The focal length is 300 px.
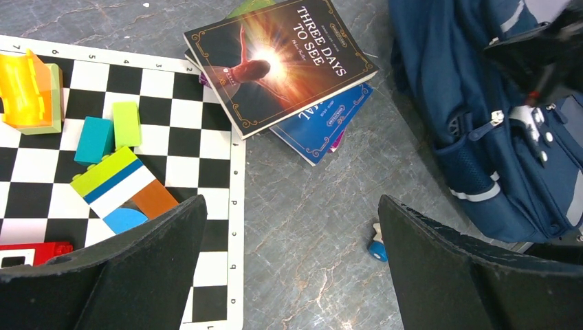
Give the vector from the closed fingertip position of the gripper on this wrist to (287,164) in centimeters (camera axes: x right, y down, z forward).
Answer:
(-1.0, -2.0, 24.4)

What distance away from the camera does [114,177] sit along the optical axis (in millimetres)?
304

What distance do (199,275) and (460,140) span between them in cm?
35.8

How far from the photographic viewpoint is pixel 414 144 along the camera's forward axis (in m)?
0.459

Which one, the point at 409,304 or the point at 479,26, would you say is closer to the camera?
the point at 409,304

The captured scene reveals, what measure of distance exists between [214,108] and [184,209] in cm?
28.3

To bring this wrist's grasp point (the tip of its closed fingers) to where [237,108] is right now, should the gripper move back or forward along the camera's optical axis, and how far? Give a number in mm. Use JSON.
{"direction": "forward", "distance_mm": 192}

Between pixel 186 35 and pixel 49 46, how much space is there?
16.1 cm

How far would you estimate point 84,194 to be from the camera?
0.293 meters

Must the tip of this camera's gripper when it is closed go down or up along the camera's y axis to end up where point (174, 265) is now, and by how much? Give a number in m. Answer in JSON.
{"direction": "down", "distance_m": 0.018}

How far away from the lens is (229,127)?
0.382 m

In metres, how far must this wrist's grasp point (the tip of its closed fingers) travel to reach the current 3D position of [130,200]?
0.228

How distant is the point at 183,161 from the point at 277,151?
0.117 m

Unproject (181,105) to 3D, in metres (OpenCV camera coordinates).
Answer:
(-0.144, -0.076, 0.371)

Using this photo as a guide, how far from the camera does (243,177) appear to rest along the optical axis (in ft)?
1.217

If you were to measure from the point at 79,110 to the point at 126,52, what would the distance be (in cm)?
9.2

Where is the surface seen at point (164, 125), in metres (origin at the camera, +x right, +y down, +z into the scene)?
(-0.160, -0.049, 0.360)

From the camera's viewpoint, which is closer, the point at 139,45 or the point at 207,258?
the point at 207,258

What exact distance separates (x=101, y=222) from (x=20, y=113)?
128 millimetres

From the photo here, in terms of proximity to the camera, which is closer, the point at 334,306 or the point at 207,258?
the point at 207,258

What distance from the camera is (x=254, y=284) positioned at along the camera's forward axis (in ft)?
1.142

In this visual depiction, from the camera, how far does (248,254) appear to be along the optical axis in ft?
1.162

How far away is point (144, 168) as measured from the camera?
1.029ft

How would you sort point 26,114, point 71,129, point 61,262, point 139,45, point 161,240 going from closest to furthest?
point 61,262
point 161,240
point 26,114
point 71,129
point 139,45

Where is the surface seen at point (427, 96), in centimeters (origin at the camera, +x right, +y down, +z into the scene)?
(17.0, -9.0, 38.2)

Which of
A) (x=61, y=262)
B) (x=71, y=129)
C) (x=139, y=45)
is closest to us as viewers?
(x=61, y=262)

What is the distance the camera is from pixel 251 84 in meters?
0.354
